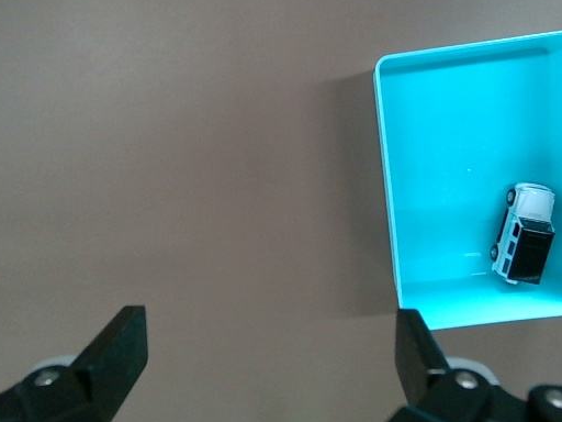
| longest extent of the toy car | 130 mm |
